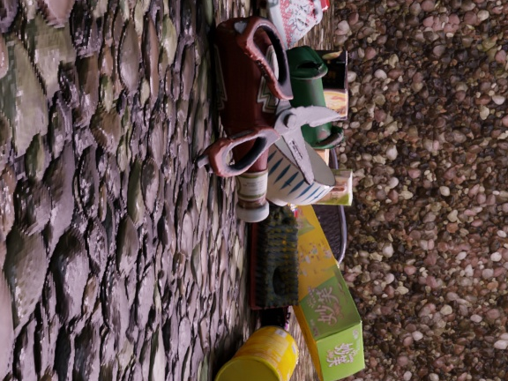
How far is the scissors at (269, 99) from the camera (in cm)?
75.9
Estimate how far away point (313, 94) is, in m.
1.05
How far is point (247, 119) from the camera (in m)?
0.77
